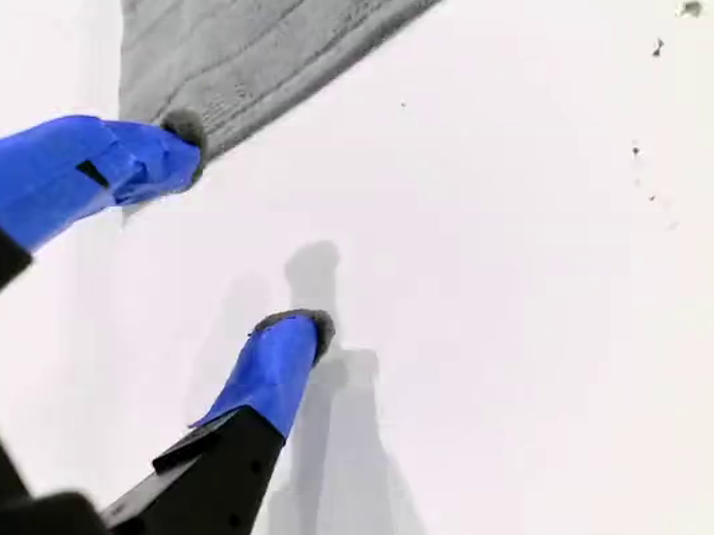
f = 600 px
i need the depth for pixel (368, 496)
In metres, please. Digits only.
0.130
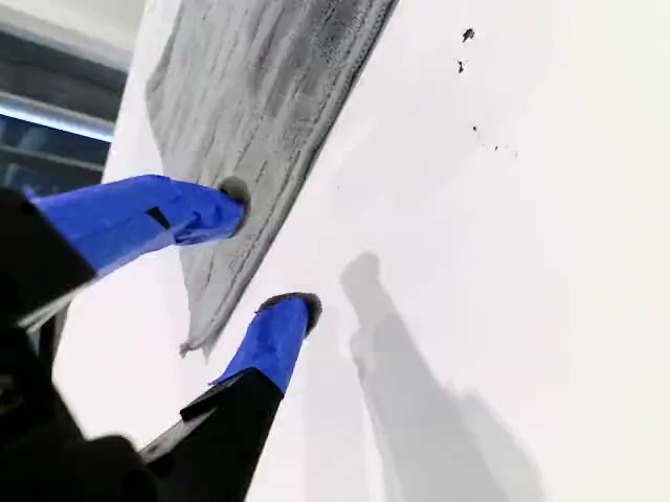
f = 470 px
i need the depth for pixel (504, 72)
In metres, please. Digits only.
0.108
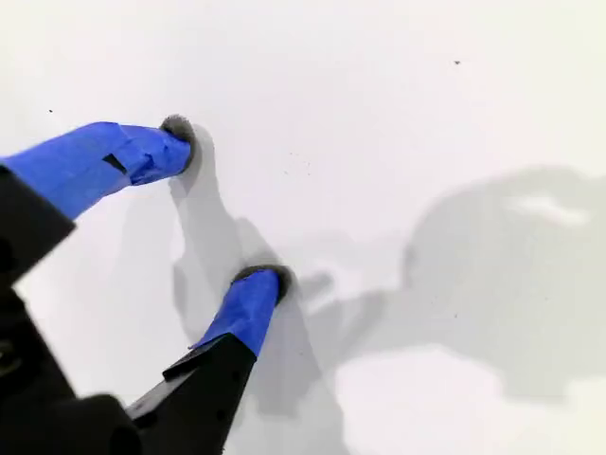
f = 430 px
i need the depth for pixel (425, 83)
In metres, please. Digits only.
0.107
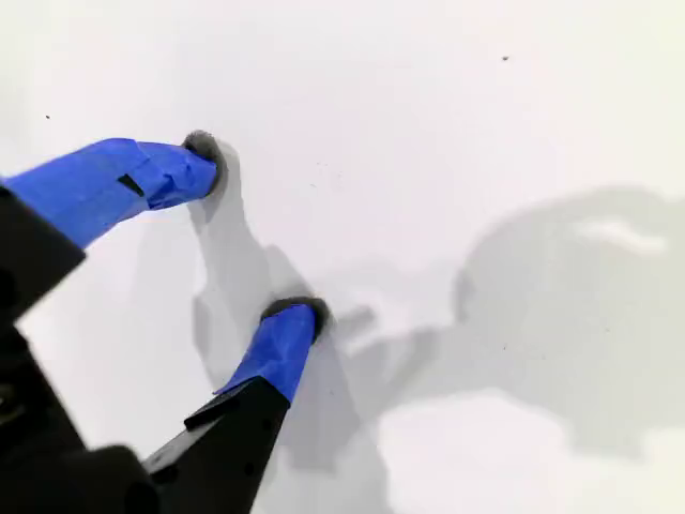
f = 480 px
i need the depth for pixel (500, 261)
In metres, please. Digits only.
0.115
